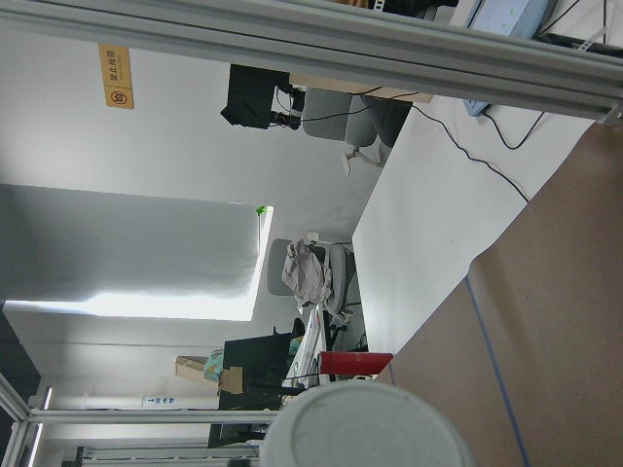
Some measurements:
(1) Tell me how far into the scene the surface at <602, 189> sits, measured from the camera.
Solution: ~21.1 inches
(2) Is the surface at <395, 137> in excess of 77 inches from the lens? Return a boolean.
Solution: false
(3) Could you check if the surface at <447, 29> is closer to the camera than 30 inches? Return a boolean.
Solution: true
(4) How far into the scene is the surface at <397, 200>, counting from the camera?
Solution: ~55.7 inches
(5) The surface at <296, 29> — depth?
Solution: ~15.9 inches
